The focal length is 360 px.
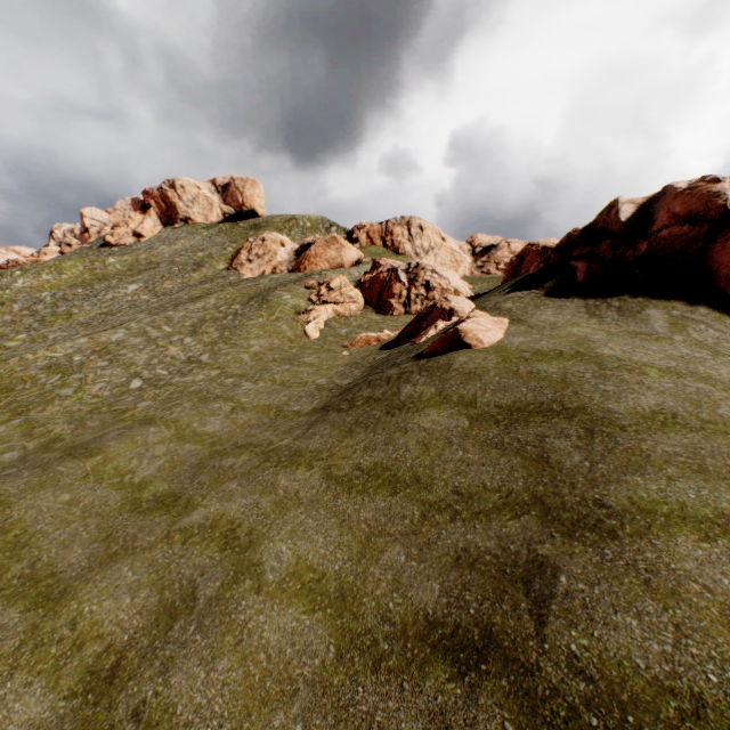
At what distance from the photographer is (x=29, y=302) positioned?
1828 inches

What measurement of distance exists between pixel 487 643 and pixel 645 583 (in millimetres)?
2614

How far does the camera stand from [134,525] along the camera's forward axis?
34.8ft

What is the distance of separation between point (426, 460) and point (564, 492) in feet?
11.6

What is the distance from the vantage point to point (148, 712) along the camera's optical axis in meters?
6.14

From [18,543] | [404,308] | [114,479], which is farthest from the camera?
[404,308]

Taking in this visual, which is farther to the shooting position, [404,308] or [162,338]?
[404,308]

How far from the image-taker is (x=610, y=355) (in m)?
12.4

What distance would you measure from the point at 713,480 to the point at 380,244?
64990mm

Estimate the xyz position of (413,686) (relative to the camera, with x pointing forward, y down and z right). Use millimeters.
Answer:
(5617, 4941, 746)

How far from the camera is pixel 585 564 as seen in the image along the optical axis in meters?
6.25

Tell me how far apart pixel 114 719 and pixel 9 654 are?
3297 millimetres

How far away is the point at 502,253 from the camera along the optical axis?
66250 millimetres

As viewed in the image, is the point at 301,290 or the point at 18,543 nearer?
the point at 18,543

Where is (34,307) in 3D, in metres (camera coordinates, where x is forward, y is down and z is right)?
(45.78, -7.22, -41.42)

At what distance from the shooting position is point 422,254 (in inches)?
2606

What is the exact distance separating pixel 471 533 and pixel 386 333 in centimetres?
2012

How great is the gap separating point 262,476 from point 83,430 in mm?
12958

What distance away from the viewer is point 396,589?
7.29 meters

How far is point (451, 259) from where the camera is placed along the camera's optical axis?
64.9m

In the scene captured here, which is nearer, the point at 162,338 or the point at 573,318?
the point at 573,318

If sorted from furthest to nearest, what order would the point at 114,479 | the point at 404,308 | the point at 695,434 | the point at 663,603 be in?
the point at 404,308 → the point at 114,479 → the point at 695,434 → the point at 663,603

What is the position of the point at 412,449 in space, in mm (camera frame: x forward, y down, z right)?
(10836, 2523, 1405)
